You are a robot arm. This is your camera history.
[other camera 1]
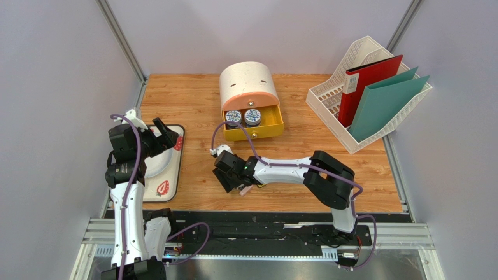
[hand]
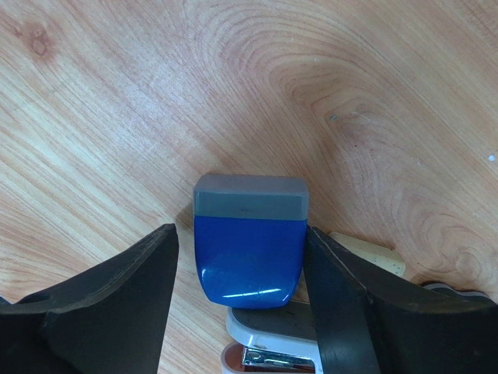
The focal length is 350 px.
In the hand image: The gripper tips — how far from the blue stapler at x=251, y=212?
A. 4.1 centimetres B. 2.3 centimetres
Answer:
B. 2.3 centimetres
